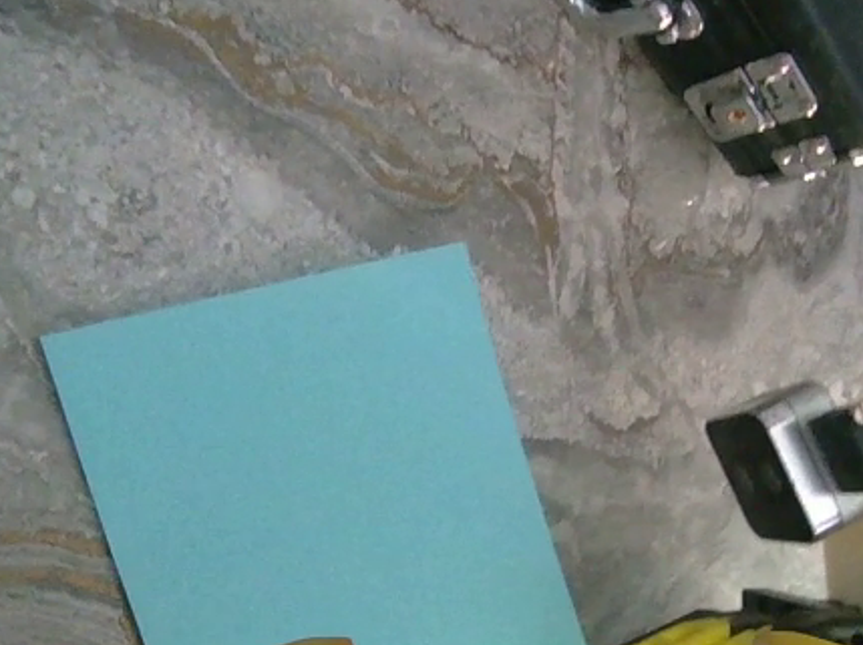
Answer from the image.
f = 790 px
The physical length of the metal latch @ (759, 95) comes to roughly 39 millimeters.
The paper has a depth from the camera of 185 millimeters.
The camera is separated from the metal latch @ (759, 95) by 271 millimeters.
